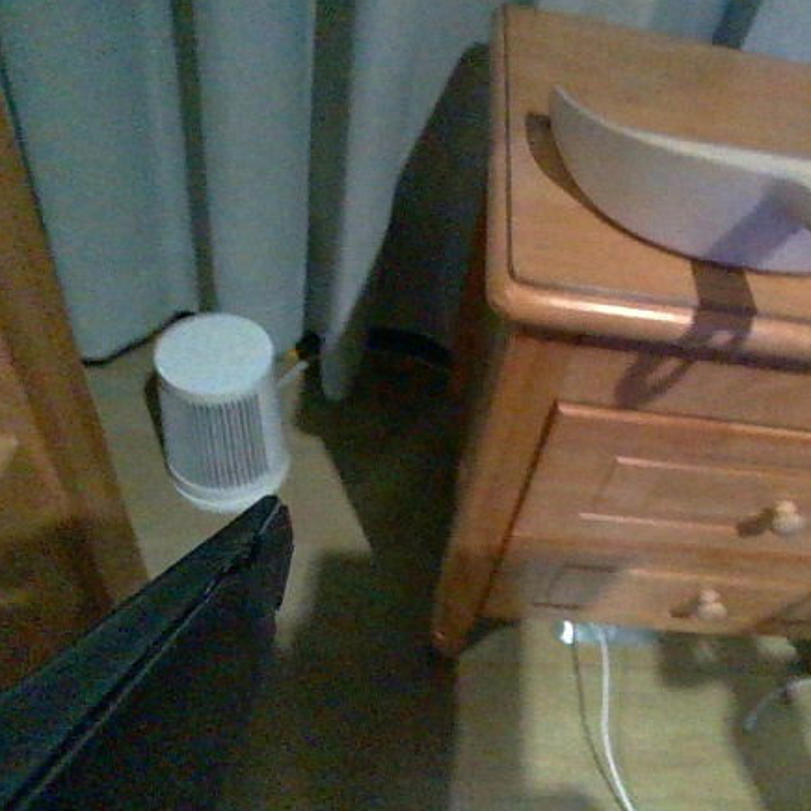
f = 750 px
What's the distance from the claw tips to the white scoop in cm? A rough figure will do. Just the number.
31

